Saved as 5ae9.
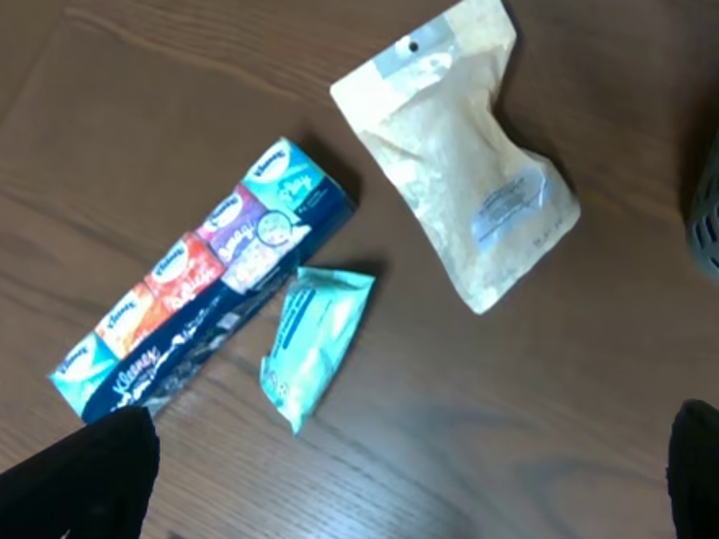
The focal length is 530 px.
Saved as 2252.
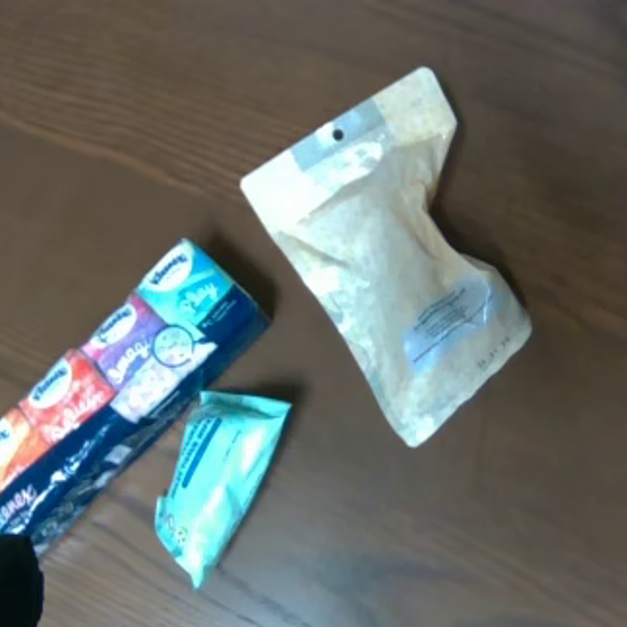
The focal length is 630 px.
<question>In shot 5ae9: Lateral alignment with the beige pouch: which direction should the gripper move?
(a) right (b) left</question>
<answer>a</answer>
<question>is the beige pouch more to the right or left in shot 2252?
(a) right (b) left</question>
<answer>a</answer>
